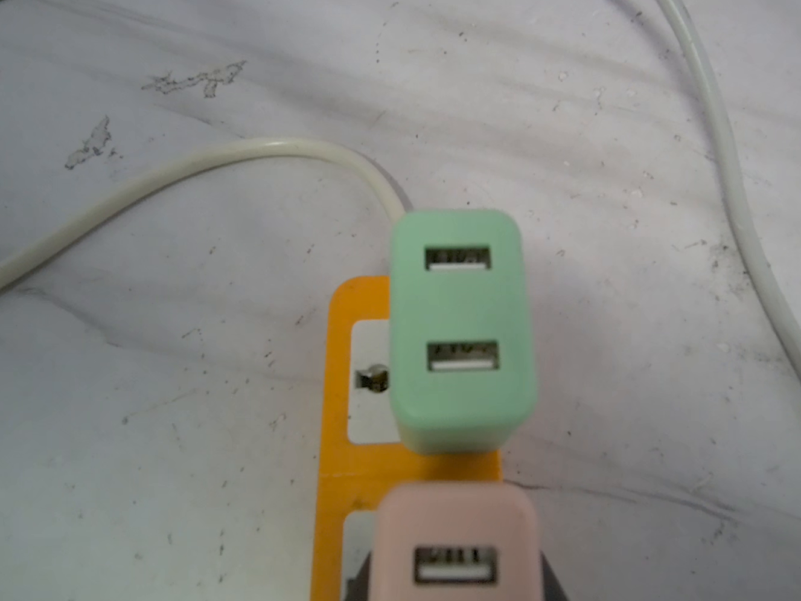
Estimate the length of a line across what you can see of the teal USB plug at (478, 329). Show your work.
True span ≈ 2.5 cm
Edge pixels: (390, 334), (531, 327)
Apparent span = sqrt((531 - 390)^2 + (334 - 327)^2) = 141 px
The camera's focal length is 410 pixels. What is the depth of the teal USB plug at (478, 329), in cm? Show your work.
Depth = focal length * true span / apparent span = 410 * 2.5 / 141 = 7.3 cm
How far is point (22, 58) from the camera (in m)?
0.199
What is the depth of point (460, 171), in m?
0.179
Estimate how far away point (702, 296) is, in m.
0.161
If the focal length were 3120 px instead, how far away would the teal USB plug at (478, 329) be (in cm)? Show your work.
Depth = focal length * true span / apparent span = 3120 * 2.5 / 141 = 55.3 cm
